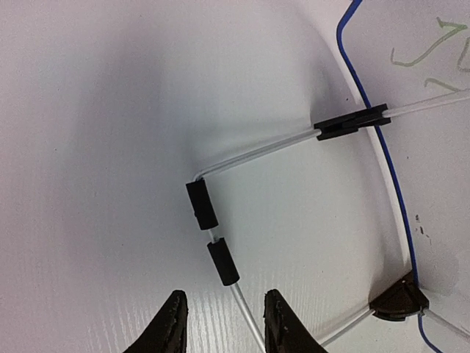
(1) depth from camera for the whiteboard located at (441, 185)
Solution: 4.5 in
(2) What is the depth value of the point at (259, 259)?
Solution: 6.0 in
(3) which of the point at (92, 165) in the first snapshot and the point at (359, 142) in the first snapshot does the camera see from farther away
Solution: the point at (359, 142) in the first snapshot
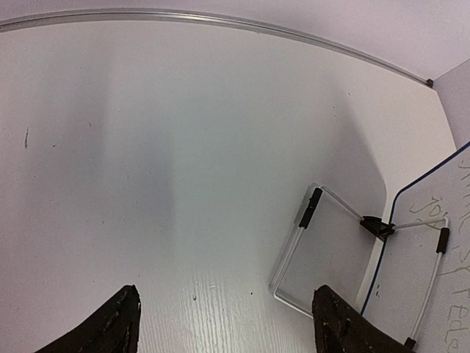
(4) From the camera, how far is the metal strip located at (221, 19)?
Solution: 14.4 in
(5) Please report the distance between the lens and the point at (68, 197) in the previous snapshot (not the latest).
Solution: 5.1 in
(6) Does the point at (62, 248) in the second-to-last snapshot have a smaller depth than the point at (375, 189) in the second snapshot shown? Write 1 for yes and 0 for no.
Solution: 1
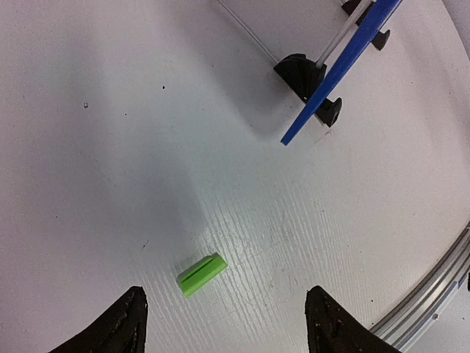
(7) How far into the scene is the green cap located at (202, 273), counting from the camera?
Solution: 7.2 in
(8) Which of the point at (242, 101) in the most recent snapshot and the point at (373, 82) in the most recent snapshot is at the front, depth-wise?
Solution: the point at (242, 101) in the most recent snapshot
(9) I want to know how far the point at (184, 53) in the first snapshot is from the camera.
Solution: 6.3 in
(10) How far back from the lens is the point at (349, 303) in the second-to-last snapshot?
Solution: 11.5 in
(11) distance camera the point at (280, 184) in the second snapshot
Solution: 12.0 in
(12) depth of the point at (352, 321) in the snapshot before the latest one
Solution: 2.5 in
